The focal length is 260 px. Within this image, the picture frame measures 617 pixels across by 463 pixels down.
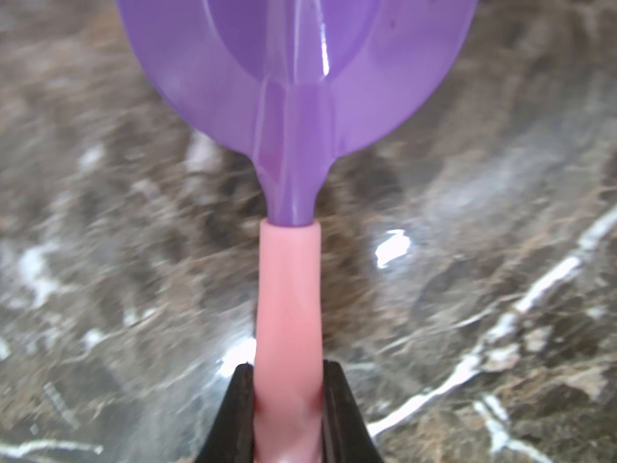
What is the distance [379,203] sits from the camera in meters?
0.088

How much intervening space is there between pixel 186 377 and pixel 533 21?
16.5cm

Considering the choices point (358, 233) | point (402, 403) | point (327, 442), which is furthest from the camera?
point (402, 403)

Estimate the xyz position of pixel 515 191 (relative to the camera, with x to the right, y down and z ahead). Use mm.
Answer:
(65, -12, 87)

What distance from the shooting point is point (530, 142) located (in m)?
0.083

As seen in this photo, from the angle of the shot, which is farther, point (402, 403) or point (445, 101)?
point (402, 403)

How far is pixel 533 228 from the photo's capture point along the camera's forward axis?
0.091 metres

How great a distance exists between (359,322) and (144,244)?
8.7cm

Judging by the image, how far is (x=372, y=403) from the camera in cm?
11.4

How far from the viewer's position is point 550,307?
99mm

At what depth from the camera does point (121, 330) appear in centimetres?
10.5

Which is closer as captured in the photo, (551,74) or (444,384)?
(551,74)

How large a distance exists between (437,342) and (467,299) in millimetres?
20

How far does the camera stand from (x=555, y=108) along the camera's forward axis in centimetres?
8.0

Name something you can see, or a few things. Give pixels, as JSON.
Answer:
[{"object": "shovel", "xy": [288, 281]}]

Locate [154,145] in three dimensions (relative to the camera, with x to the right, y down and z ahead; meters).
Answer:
(-0.052, -0.027, 0.083)

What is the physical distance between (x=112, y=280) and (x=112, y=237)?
0.018 meters

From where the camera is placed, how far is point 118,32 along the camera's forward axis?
7.3cm
